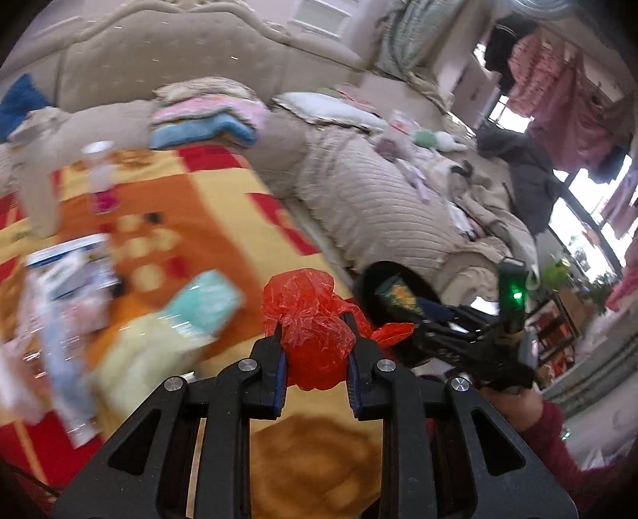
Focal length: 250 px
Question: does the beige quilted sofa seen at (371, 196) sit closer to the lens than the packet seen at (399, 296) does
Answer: No

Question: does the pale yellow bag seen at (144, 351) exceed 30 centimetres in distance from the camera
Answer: No

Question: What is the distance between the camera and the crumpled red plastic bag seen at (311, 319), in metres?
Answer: Approx. 0.102 metres

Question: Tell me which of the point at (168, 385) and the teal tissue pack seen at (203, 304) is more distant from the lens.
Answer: The teal tissue pack seen at (203, 304)

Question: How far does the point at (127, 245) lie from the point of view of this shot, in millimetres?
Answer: Approx. 256 millimetres

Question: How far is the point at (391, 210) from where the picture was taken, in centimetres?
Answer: Approx. 88.7 centimetres

